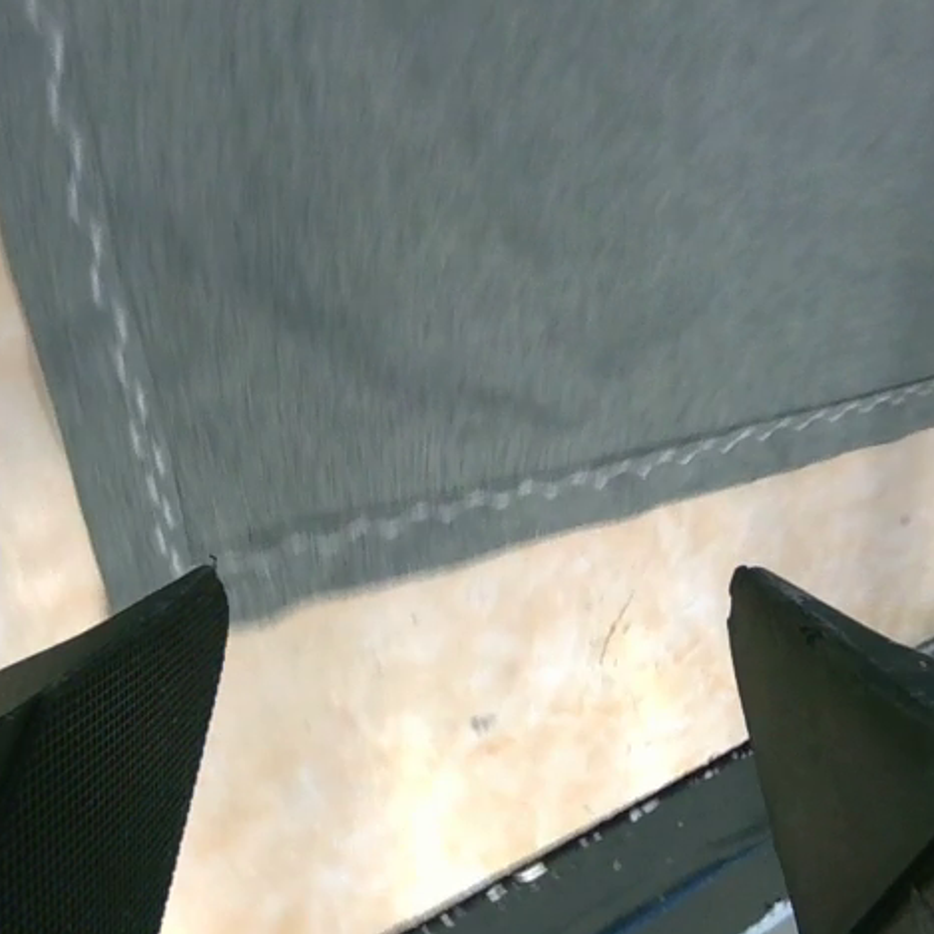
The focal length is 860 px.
The off-center distance of the cloth located at x=490, y=269 from the gripper centerline is 4 millimetres right.
Depth-wise, along the approach, the cloth located at x=490, y=269 lies in front of the fingers by 157 millimetres.
